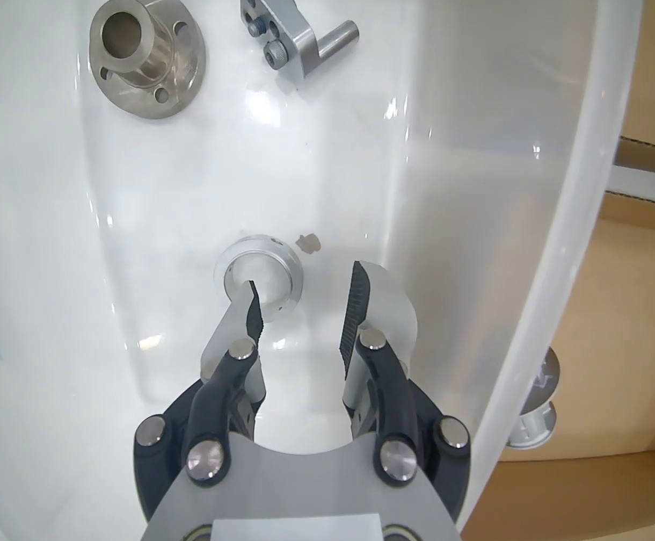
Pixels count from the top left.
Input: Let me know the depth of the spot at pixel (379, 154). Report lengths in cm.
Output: 14.1
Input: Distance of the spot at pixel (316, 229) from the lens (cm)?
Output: 15.2
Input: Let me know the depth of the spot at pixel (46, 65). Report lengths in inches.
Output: 4.6
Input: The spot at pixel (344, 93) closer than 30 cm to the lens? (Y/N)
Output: Y
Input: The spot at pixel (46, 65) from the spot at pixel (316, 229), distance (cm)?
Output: 17.5
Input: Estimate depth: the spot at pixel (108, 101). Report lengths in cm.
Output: 12.4
